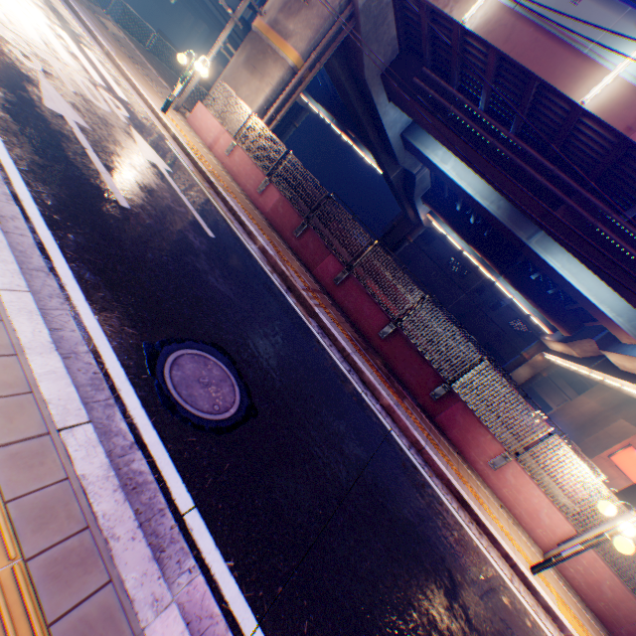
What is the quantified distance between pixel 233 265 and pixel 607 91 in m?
12.1

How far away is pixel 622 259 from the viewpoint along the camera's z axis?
11.9m

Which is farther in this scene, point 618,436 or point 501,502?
point 618,436

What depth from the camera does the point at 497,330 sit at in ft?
153

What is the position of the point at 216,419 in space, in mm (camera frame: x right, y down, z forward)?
(-1175, 1175, 3668)

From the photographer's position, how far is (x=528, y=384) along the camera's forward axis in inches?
1404

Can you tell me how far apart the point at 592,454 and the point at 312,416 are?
90.0ft

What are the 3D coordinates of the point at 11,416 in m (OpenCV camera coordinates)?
(-2.04, 0.66, 2.12)

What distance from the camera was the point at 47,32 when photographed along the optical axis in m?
9.07

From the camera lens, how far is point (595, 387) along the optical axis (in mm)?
31281

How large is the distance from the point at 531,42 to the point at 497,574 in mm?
14828

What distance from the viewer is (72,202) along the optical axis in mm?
4523

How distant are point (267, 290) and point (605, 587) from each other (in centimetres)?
1075

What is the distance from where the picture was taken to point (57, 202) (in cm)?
429

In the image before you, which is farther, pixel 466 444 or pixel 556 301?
pixel 556 301

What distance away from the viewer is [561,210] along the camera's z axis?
1268 centimetres

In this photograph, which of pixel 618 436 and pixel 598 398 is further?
pixel 598 398

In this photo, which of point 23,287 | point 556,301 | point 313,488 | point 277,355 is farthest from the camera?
point 556,301

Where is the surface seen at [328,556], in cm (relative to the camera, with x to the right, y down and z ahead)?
(11, 261, 347)

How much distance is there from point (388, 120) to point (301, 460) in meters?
20.5

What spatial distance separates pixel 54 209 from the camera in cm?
415

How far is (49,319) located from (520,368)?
1638 inches

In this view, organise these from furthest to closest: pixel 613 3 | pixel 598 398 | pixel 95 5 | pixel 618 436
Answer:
1. pixel 598 398
2. pixel 618 436
3. pixel 95 5
4. pixel 613 3
